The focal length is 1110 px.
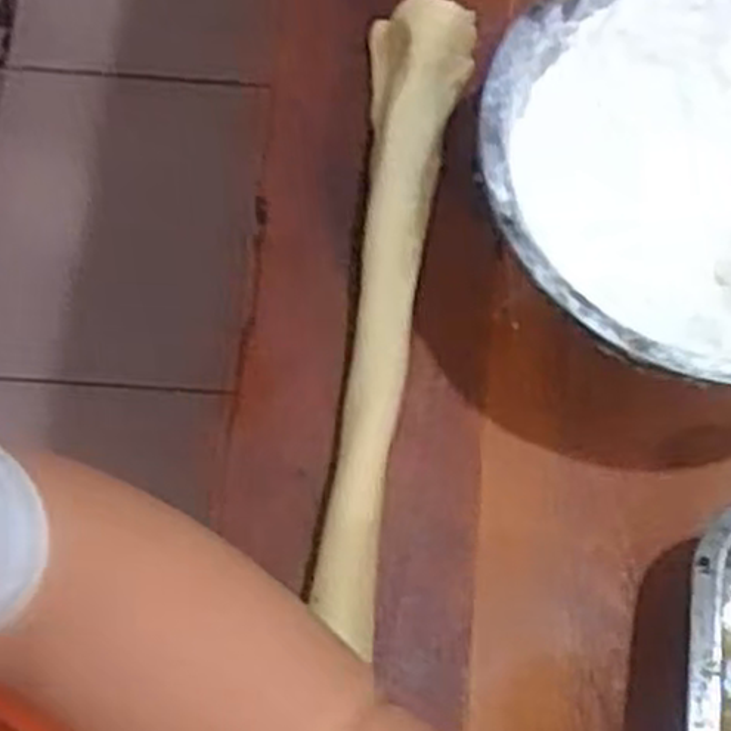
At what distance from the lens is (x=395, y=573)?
1.643 feet

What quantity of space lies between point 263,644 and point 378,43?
360 mm

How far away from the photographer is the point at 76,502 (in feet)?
1.274

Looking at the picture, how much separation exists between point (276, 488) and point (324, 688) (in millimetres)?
168

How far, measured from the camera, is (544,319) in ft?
1.836

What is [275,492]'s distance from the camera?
513 mm

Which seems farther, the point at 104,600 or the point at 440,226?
the point at 440,226

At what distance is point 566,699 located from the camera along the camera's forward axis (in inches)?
18.89

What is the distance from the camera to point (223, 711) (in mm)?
354

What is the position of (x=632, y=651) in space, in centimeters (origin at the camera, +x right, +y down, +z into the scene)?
(12.2, 13.0, 49.3)

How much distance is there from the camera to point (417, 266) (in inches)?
22.00

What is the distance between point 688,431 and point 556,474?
70 millimetres

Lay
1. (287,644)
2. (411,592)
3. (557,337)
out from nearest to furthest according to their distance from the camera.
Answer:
1. (287,644)
2. (411,592)
3. (557,337)

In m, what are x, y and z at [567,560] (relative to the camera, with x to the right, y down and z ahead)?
(0.095, 0.092, 0.514)

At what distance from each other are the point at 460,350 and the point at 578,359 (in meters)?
0.059

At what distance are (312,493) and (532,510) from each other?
10.5 centimetres

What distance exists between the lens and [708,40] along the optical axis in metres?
0.574

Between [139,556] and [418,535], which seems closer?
[139,556]

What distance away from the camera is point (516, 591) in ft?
1.652

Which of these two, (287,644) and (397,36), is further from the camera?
(397,36)

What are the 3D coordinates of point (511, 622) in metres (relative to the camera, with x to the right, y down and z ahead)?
(0.067, 0.117, 0.497)

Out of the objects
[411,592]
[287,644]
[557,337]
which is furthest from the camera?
[557,337]
